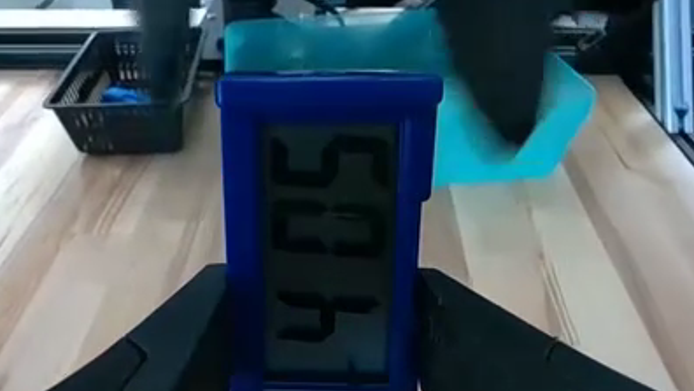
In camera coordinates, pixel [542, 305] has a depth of 34 cm.
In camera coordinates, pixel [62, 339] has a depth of 30 cm.
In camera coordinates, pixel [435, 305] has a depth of 9 cm.
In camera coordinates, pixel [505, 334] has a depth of 8 cm.
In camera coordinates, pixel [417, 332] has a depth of 10 cm.
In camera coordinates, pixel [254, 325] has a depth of 9 cm.
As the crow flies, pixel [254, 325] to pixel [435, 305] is 3 cm.
